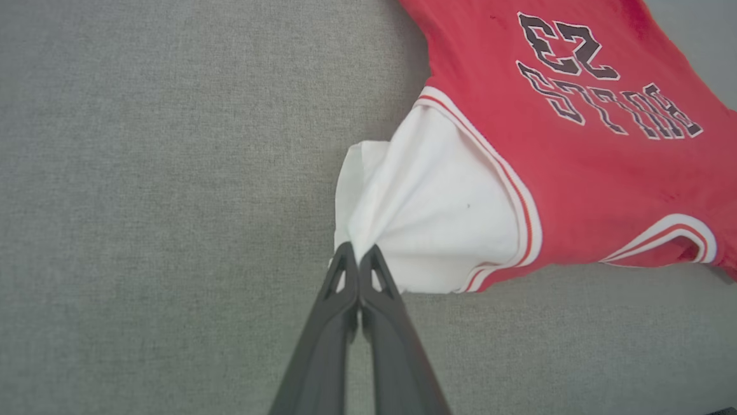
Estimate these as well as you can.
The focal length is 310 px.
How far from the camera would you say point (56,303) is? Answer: About 15.7 centimeters
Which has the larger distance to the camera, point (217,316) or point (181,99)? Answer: Point (181,99)
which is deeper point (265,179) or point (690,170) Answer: Point (690,170)
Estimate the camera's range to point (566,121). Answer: About 19.7 centimeters
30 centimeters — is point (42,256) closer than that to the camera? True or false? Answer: True
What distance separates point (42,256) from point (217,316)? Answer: About 10.3 centimeters
